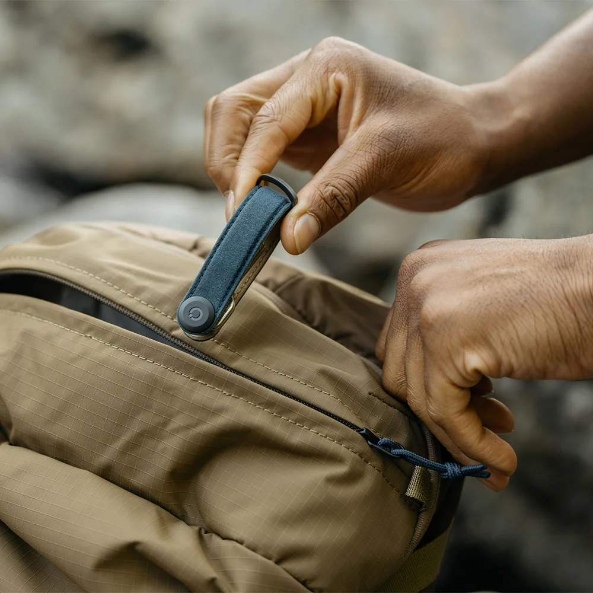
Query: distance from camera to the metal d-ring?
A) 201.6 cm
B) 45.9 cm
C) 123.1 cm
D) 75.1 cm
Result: B)
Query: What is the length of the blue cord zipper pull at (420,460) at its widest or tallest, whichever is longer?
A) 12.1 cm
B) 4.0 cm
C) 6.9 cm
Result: C)
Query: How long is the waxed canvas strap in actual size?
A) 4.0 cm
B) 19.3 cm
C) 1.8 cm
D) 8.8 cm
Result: D)
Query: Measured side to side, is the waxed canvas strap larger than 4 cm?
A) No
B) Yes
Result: A)
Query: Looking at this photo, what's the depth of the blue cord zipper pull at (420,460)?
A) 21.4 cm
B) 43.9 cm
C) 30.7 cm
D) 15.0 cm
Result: B)
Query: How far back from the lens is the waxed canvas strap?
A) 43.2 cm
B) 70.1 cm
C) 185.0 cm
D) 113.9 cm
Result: A)
